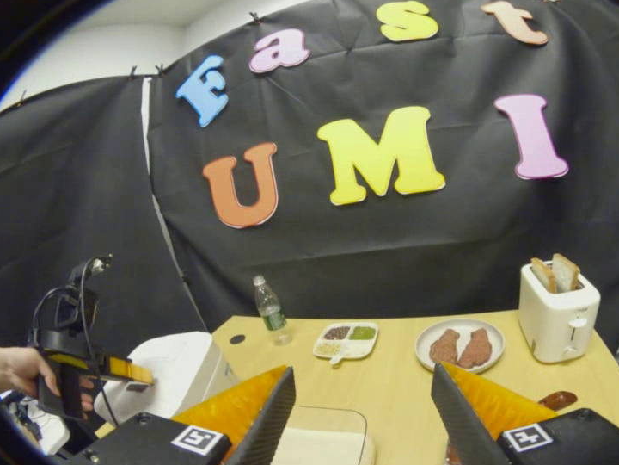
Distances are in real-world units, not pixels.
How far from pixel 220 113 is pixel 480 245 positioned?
1.043 metres

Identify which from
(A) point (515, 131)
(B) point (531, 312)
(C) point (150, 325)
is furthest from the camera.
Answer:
(C) point (150, 325)

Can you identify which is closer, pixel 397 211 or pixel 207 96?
pixel 397 211

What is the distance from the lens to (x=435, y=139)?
710 millimetres

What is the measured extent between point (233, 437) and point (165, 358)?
0.494 metres

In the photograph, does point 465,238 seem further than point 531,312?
Yes

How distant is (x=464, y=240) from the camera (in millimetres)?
704

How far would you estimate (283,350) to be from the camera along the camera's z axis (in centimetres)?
69.6

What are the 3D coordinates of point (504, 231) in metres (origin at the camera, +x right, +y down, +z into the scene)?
(0.548, -0.020, 0.646)

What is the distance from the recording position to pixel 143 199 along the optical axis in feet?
3.348

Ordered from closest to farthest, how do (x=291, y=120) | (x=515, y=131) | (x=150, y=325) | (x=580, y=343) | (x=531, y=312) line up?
1. (x=580, y=343)
2. (x=531, y=312)
3. (x=515, y=131)
4. (x=291, y=120)
5. (x=150, y=325)

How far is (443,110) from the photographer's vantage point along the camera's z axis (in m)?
0.683

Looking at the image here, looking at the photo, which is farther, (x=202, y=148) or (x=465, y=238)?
(x=202, y=148)

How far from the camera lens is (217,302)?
1055mm

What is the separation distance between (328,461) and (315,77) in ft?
3.722

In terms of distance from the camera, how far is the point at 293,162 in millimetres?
889

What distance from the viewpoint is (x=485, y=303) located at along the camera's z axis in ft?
2.268

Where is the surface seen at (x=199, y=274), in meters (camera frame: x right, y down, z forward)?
(-0.454, 0.177, 1.048)

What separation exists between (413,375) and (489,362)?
161 mm

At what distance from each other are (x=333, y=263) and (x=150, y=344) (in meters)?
0.612

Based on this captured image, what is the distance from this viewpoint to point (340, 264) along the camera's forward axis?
34.50 inches

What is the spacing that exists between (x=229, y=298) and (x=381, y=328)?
0.633 meters

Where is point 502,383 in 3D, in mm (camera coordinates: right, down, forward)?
(347, 312, 341)
